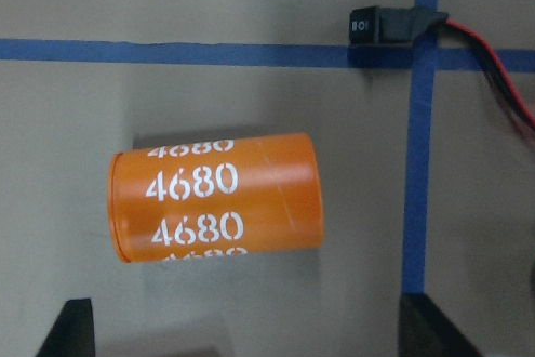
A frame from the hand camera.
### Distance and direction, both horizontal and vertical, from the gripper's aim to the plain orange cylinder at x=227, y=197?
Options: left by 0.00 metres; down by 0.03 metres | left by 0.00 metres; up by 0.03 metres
left by 0.00 metres; up by 0.03 metres

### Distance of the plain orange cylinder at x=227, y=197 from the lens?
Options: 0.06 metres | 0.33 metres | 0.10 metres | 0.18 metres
0.18 metres

